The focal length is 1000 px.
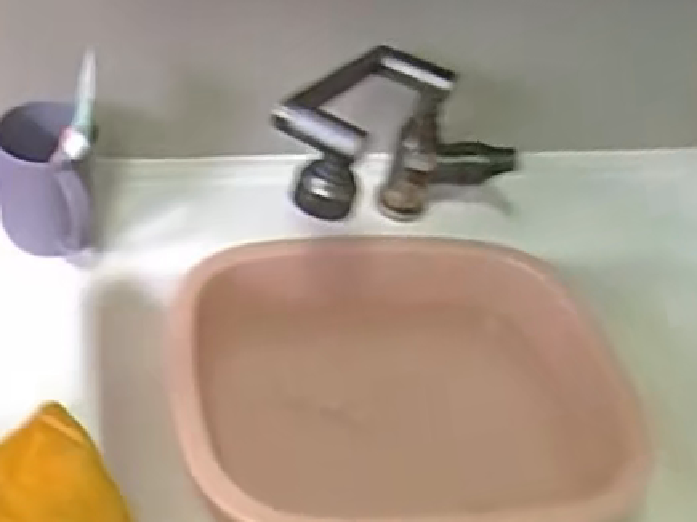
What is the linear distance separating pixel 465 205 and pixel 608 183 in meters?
0.14

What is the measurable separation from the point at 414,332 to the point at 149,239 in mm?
242

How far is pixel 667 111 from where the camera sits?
1006 mm

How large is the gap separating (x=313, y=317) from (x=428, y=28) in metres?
0.27

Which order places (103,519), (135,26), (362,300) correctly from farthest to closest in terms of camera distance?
(362,300), (135,26), (103,519)

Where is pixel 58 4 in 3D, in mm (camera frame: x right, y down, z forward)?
(-231, -205, 760)

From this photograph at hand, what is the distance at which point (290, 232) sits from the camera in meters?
0.87

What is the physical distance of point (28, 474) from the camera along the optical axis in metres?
0.67

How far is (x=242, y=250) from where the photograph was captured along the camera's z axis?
2.810 feet

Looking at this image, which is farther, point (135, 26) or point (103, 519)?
point (135, 26)

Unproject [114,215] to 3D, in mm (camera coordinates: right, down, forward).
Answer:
(-218, -42, 910)

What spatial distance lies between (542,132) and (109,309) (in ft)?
1.49

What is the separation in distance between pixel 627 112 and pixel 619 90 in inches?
1.31

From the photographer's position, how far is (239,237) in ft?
2.84

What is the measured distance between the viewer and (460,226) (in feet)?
3.00

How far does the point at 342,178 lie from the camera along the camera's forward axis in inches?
27.73

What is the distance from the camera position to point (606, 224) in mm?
940

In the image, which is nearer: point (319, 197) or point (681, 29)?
point (319, 197)

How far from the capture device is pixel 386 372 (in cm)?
87.5

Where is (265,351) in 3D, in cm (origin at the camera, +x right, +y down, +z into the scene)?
(-7.1, 7.5, 84.9)

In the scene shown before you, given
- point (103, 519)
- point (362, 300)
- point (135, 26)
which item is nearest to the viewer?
point (103, 519)

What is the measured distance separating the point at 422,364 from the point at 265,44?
0.30m
